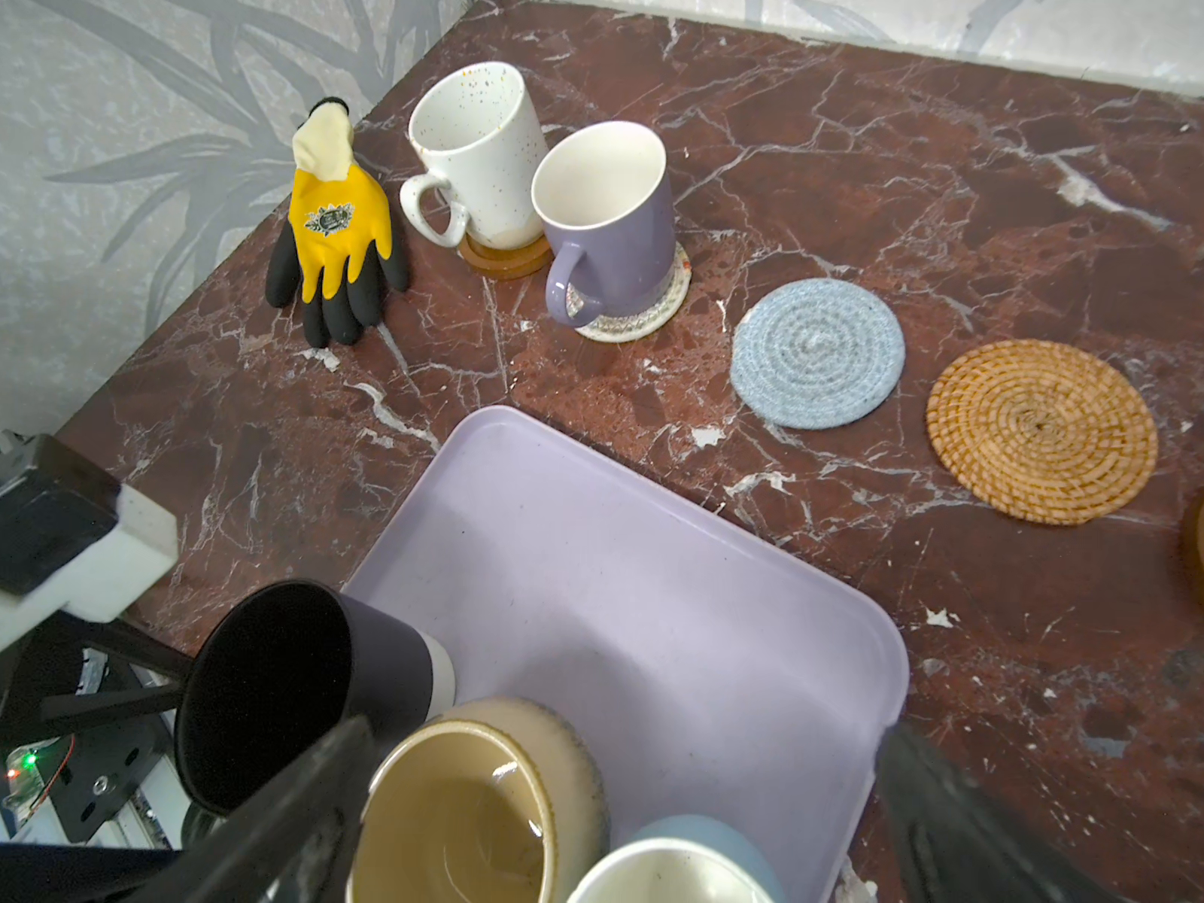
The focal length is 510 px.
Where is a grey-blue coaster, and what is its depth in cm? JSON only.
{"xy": [818, 359], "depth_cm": 32.9}
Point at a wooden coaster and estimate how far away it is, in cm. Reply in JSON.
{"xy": [1038, 424], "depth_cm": 28.4}
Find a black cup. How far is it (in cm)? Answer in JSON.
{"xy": [306, 660], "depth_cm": 27.2}
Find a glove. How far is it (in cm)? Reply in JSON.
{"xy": [336, 233], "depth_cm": 46.6}
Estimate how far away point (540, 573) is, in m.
0.319
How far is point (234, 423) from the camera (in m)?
0.441
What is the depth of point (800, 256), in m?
0.372
